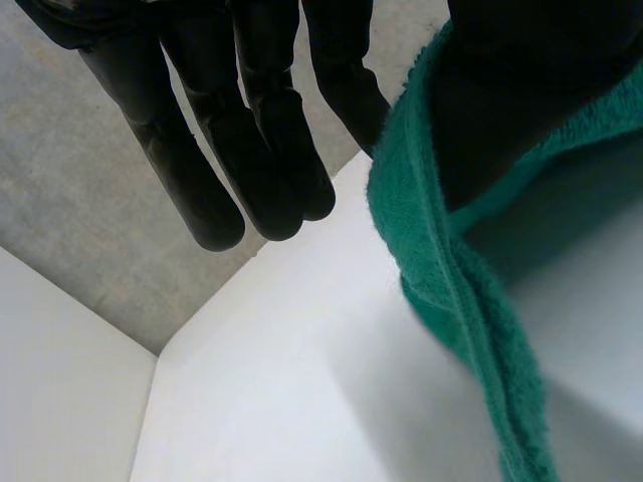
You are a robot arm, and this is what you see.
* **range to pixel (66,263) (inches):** 25.7
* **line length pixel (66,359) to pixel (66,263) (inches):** 7.5
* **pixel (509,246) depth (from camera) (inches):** 11.0
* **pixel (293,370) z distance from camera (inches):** 14.2
